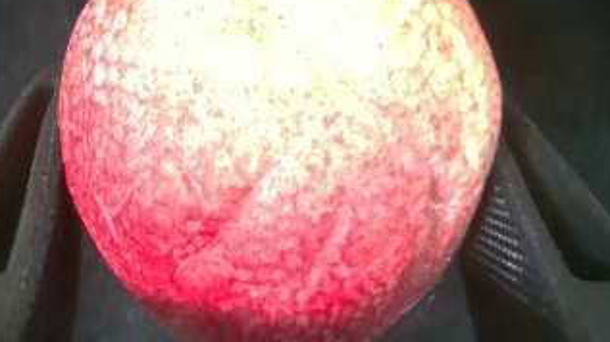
Estimate depth: the pink-red peach at (276, 123).
approx. 78 mm
Estimate depth: the surface at (235, 212).
approx. 80 mm
Estimate depth: the surface at (229, 16).
approx. 79 mm
Estimate depth: the surface at (258, 24).
approx. 78 mm
